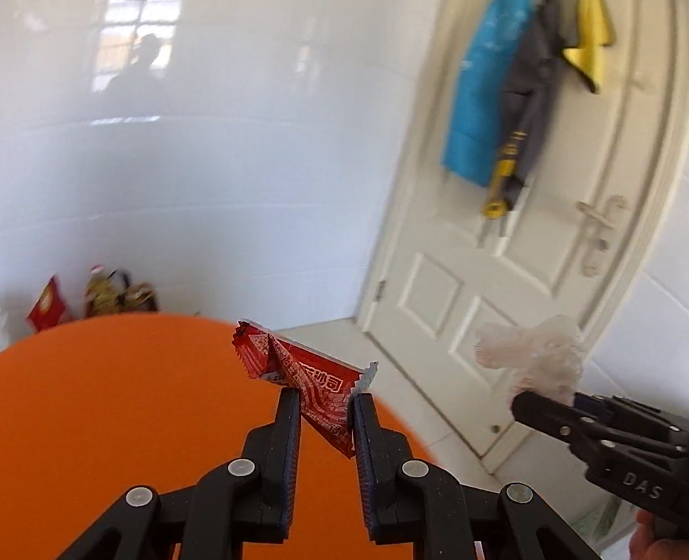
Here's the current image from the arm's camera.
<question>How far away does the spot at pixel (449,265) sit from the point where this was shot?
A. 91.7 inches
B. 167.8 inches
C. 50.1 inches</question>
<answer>C</answer>
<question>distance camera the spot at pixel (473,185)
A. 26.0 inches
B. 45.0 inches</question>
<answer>B</answer>
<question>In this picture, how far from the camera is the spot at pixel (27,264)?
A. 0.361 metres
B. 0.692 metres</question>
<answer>B</answer>
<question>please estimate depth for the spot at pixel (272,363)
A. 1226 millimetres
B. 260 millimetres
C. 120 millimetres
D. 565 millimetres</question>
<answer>C</answer>
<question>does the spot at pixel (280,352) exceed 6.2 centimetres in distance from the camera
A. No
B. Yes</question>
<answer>B</answer>
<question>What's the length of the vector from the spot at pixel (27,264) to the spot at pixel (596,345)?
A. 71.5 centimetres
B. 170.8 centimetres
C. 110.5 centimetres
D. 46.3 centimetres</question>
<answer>B</answer>
